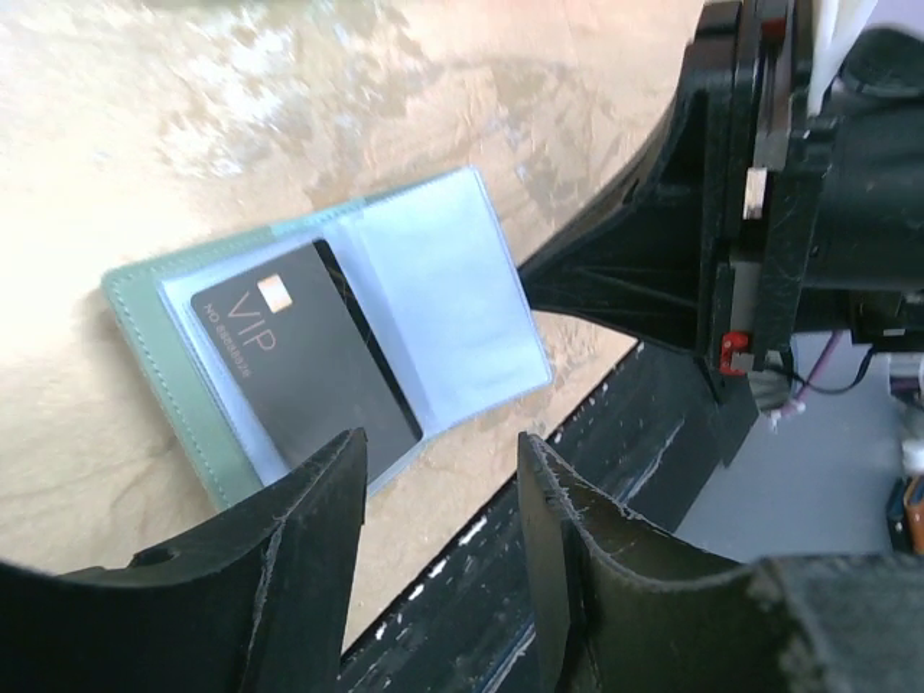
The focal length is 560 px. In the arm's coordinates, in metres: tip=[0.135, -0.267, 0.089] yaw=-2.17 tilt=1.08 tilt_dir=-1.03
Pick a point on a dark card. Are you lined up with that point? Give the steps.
Dark card: at (311, 368)
Spot straight below the gripper: (317, 430)
Offset right in the image ≈ -0.009 m
Offset up in the image ≈ 0.022 m
Image right, in the arm's axes = (cos(yaw), sin(yaw)) = (cos(-2.17), sin(-2.17)) = (-0.564, -0.826)
Image up, in the arm's axes = (-sin(yaw), cos(yaw)) = (0.826, -0.564)
Move = offset right × image right + offset up × image up = -0.009 × (-0.564, -0.826) + 0.022 × (0.826, -0.564) = (0.023, -0.005) m
Goal = tip + move = (0.135, -0.267) + (0.023, -0.005) = (0.158, -0.272) m
Length of the move = √(0.023² + (-0.005)²) = 0.024 m
Lined up (within 0.02 m)? 0.024 ≥ 0.02, so no
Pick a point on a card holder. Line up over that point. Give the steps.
Card holder: at (435, 276)
Spot straight below the gripper: (317, 430)
Offset right in the image ≈ 0.038 m
Offset up in the image ≈ 0.060 m
Image right, in the arm's axes = (cos(yaw), sin(yaw)) = (cos(-2.17), sin(-2.17)) = (-0.564, -0.826)
Image up, in the arm's axes = (-sin(yaw), cos(yaw)) = (0.826, -0.564)
Move = offset right × image right + offset up × image up = 0.038 × (-0.564, -0.826) + 0.060 × (0.826, -0.564) = (0.028, -0.065) m
Goal = tip + move = (0.135, -0.267) + (0.028, -0.065) = (0.163, -0.332) m
Length of the move = √(0.028² + (-0.065)²) = 0.071 m
Lined up before moving (within 0.02 m)? 0.071 ≥ 0.02, so no
